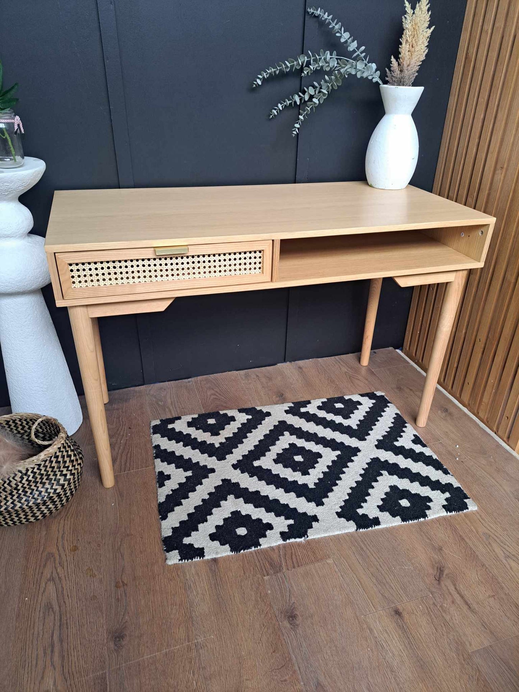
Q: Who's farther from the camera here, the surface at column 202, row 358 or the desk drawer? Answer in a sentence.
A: The surface at column 202, row 358 is further away.
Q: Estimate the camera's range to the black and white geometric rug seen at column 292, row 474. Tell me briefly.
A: Looks like 1.83 m.
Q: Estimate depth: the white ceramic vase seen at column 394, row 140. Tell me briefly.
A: Around 1.88 m.
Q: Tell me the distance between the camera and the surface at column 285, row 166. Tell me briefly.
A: Depth: 2.01 m.
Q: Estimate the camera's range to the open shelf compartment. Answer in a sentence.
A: It's 1.81 m away.
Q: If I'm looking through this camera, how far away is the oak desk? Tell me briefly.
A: 1.60 m.
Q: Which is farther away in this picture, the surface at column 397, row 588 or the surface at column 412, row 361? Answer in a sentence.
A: The surface at column 412, row 361 lies farther out.
